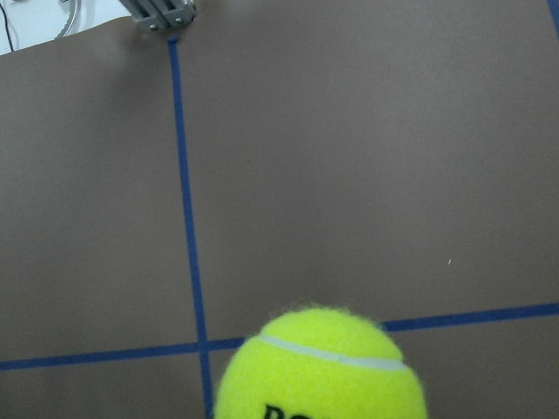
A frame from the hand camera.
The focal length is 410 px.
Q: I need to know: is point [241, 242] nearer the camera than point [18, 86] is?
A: yes
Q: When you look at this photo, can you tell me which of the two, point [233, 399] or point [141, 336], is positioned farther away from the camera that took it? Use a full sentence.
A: Comparing point [233, 399] with point [141, 336], the object at greater depth is point [141, 336].
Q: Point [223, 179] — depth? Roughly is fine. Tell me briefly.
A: The distance from the camera to point [223, 179] is 0.44 m.
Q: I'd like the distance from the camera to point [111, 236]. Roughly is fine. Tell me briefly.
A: The depth of point [111, 236] is 0.46 m.
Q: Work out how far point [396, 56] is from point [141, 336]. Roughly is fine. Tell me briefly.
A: Going straight from point [396, 56] to point [141, 336] covers 0.39 m.
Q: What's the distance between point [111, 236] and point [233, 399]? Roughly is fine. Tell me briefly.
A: Point [111, 236] and point [233, 399] are 0.37 m apart.
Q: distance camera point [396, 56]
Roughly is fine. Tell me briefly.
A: The camera's distance to point [396, 56] comes out to 0.42 m.
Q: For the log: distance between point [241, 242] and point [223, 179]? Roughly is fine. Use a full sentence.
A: Measured point to point, point [241, 242] and point [223, 179] are 0.07 m apart.
